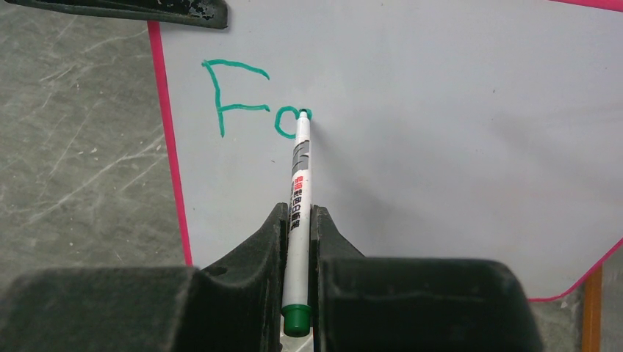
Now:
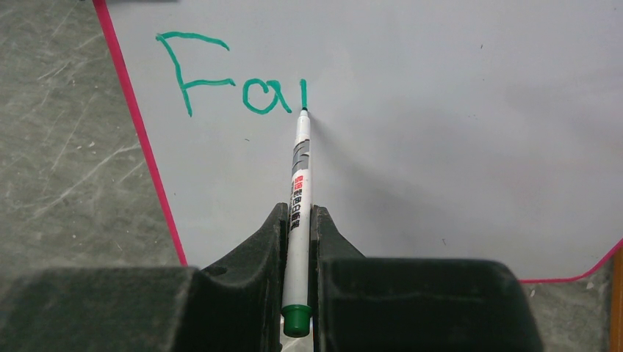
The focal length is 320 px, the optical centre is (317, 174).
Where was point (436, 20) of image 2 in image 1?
[458, 66]
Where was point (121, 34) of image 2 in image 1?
[169, 58]
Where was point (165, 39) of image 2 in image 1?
[210, 66]
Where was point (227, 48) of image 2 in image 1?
[267, 78]
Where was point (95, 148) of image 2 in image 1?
[98, 154]
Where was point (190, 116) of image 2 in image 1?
[222, 136]
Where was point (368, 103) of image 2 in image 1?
[389, 134]
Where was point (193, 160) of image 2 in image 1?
[217, 178]
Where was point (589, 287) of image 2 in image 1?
[563, 306]
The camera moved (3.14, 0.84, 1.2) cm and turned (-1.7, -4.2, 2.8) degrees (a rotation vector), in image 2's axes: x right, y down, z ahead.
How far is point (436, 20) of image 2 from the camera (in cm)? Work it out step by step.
Same point in image 1: (458, 66)
Lens distortion: small
Corrected for the turn = (458, 66) rotated by (1.7, 4.2, -2.8) degrees = (483, 44)
Disparity in x = 483 - 436 = 47 px
Pixels from centre = 483 - 317 = 166 px
Depth = (focal length * move right - pixels from centre * move ahead) / disparity = (320 * 3.14 - 166 * 1.2) / 47 = (1004.8 - 199.2) / 47 = 805.6 / 47 = 17.1 cm
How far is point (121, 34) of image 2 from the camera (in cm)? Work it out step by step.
Same point in image 1: (169, 58)
Lens distortion: small
Corrected for the turn = (169, 58) rotated by (1.7, 4.2, -2.8) degrees = (190, 58)
Disparity in x = 190 - 121 = 69 px
Pixels from centre = 190 - 317 = -127 px
Depth = (focal length * move right - pixels from centre * move ahead) / disparity = (320 * 3.14 - (-127) * 1.2) / 69 = (1004.8 - (-152.4)) / 69 = 1157.2 / 69 = 16.8 cm
